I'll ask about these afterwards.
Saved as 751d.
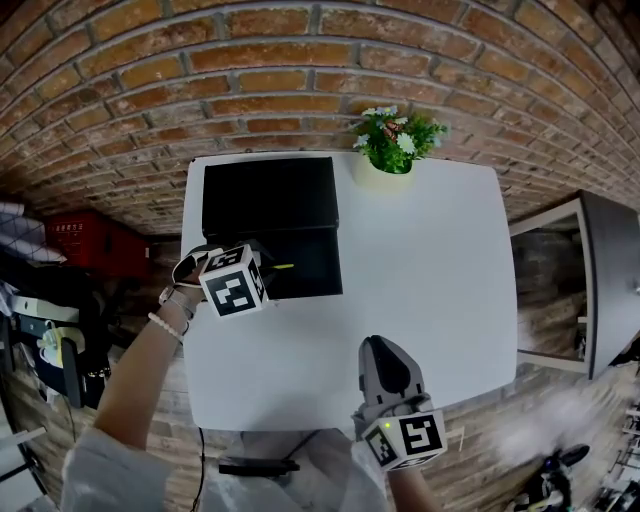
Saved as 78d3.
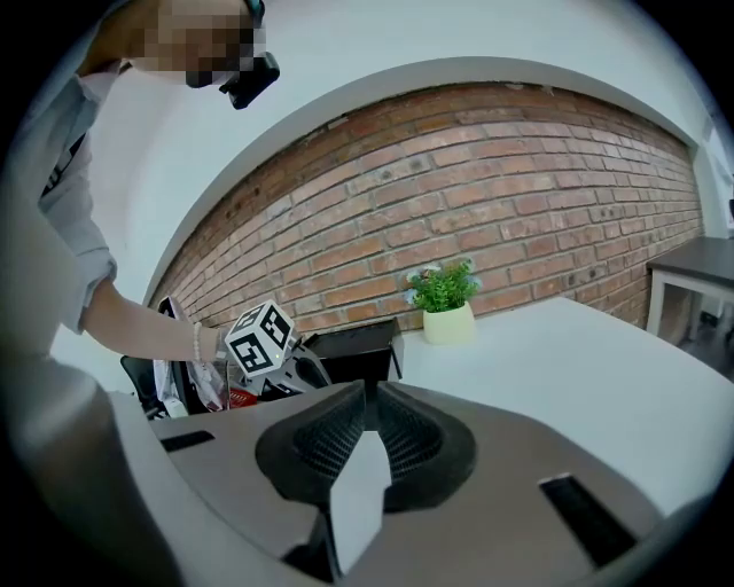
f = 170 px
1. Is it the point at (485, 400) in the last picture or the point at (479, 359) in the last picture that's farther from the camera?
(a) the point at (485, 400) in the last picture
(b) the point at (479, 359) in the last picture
b
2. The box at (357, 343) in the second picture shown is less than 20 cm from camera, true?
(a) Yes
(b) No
b
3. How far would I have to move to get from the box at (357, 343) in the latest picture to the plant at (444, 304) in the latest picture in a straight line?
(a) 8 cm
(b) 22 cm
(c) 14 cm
b
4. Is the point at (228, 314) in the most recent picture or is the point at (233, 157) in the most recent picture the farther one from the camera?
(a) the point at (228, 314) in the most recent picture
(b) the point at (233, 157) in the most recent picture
a
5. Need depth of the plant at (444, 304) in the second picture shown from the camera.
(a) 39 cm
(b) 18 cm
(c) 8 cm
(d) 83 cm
a
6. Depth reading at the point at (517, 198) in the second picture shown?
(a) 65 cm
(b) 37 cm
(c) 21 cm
b
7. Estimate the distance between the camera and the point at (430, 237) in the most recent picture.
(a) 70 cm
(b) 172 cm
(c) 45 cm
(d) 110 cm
c
